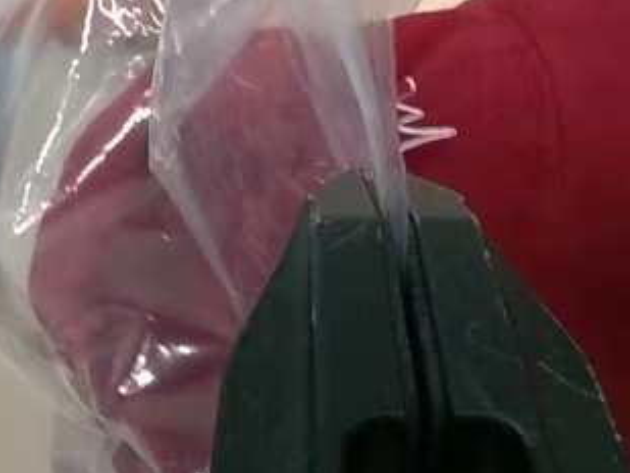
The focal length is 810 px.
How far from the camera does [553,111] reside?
0.561ft

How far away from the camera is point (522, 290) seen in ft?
0.242

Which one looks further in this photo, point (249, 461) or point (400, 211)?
point (400, 211)

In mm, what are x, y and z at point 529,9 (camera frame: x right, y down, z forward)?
(50, -54, 187)

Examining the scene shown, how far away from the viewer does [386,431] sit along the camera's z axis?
0.063 meters

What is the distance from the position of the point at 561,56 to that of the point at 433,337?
0.125 meters

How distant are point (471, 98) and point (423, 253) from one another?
0.368 ft

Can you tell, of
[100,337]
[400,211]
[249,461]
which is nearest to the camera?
[249,461]

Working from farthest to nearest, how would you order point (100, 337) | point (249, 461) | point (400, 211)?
point (100, 337) > point (400, 211) > point (249, 461)

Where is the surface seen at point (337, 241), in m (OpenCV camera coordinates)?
(0.002, 0.000, 0.077)

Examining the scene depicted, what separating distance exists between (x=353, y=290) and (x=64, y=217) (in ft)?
0.415

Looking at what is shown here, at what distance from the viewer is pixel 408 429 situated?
63mm

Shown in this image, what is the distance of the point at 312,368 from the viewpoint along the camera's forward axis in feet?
0.217

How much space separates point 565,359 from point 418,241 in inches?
0.68

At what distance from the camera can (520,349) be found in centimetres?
6.8

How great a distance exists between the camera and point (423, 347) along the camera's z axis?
0.069 meters

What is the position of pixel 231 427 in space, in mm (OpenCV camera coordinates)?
(-6, 15, 64)

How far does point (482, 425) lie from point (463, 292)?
0.013 m

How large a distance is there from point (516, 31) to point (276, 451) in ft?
0.480

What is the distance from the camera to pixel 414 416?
0.065 meters

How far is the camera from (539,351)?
6.9 centimetres

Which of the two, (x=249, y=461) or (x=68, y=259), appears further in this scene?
(x=68, y=259)
